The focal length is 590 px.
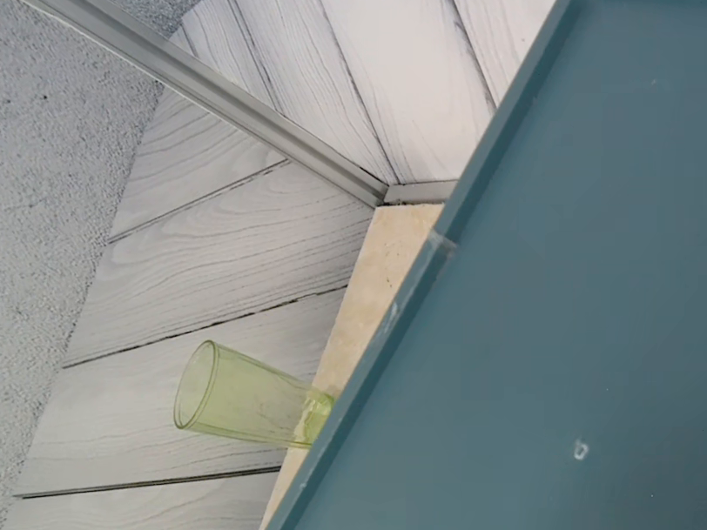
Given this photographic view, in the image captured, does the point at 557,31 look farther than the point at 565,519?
Yes

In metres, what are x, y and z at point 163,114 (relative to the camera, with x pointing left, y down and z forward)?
(0.181, -0.139, 0.733)

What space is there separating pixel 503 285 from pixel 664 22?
0.074 meters

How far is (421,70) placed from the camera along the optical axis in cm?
51.4

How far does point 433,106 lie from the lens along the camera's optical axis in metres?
0.550

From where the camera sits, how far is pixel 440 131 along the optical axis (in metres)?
0.588

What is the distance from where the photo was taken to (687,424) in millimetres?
94

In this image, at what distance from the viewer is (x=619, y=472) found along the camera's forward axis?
0.102m

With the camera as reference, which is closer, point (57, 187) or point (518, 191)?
point (518, 191)

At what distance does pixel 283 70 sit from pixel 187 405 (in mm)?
312

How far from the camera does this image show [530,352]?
0.448 ft

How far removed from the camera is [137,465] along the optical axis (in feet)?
2.371

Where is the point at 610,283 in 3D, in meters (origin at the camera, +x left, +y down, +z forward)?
(-0.057, 0.003, 0.124)

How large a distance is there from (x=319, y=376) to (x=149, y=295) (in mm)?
191

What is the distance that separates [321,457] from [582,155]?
0.115 meters

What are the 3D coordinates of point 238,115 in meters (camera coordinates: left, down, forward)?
(0.110, -0.144, 0.729)

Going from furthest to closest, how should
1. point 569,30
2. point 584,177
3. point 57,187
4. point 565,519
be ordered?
point 57,187
point 569,30
point 584,177
point 565,519

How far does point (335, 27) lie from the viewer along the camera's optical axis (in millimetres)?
528

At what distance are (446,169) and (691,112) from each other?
1.749ft

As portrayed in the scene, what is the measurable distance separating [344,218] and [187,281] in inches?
7.47

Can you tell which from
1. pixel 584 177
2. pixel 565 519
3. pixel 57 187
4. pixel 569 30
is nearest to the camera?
pixel 565 519

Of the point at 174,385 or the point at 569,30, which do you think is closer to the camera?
the point at 569,30

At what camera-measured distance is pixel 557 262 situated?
0.463 feet
